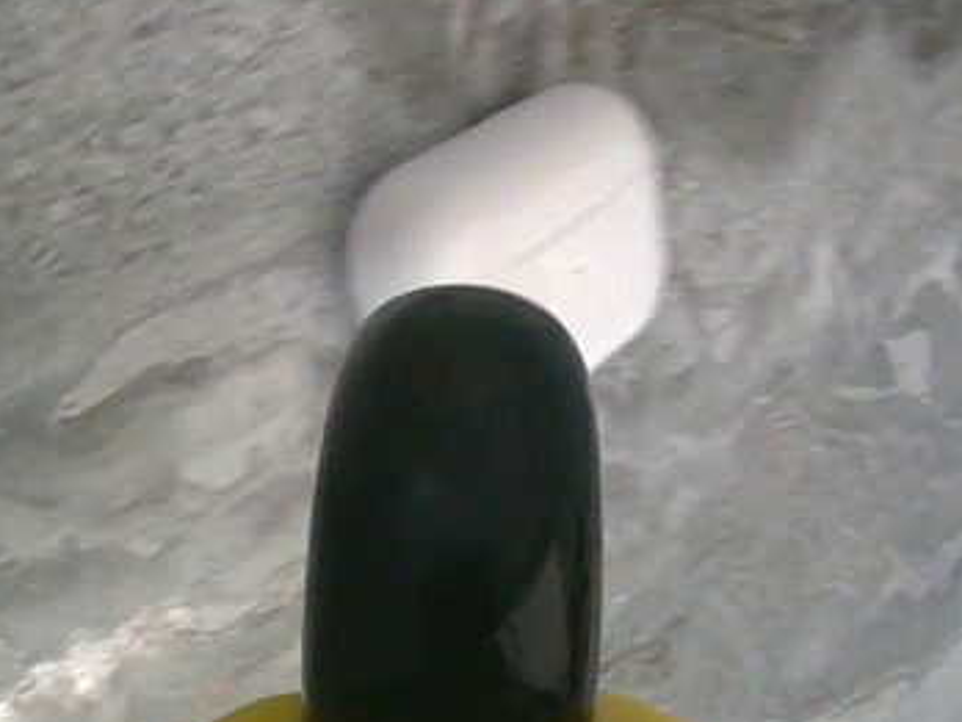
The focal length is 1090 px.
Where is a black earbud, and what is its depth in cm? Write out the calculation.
Location: (451, 623)
Endpoints: (308, 602), (598, 611)
Span in pixels = sqrt((598 - 308)**2 + (611 - 602)**2) = 290 px
Real span ~ 1.9 cm
Distance from the camera = focal length * real span / span in pixels = 1090 * 1.9 / 290 = 7.1 cm
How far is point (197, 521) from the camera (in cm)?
14.5
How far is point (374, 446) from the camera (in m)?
0.073
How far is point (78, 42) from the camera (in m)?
0.124
